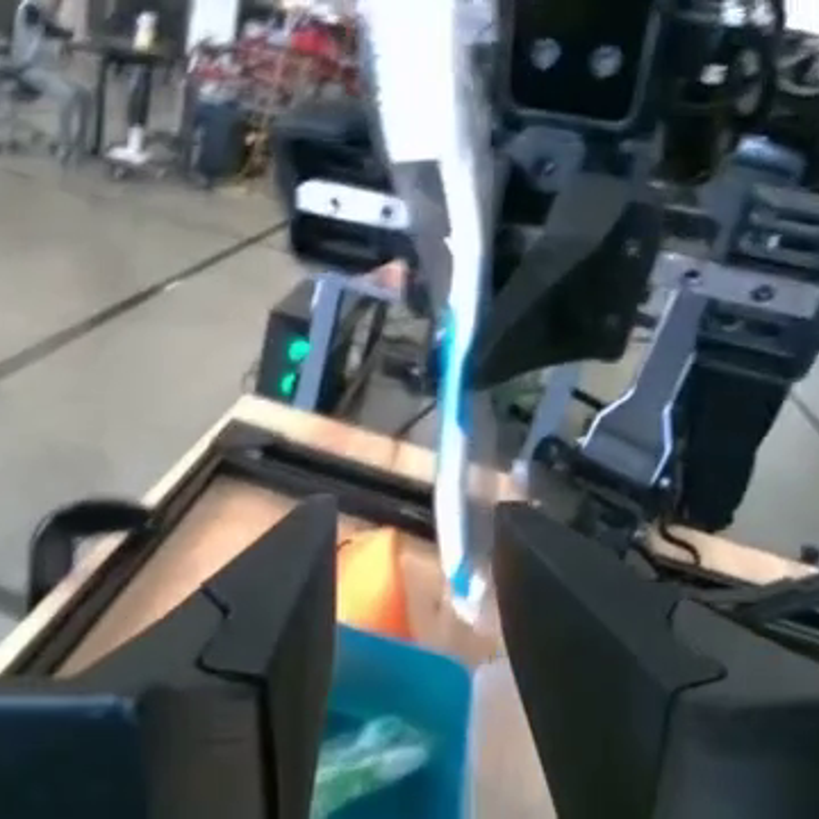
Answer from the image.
**Question:** how far ahead of the gripper tips is the dark teal bin at <394, 679> along its axis
Measure in millimeters. Use a full sentence.
**Answer:** The forward distance from the fingertips along the tool axis to the dark teal bin at <394, 679> is 287 millimeters.

**Question:** In the eye-in-hand camera, how far vertically is the dark teal bin at <394, 679> from the gripper's approach line in millimeters? Use a full sentence.
**Answer:** Looking through the wrist camera, the vertical separation between the gripper's forward line and the dark teal bin at <394, 679> is 263 millimeters down.

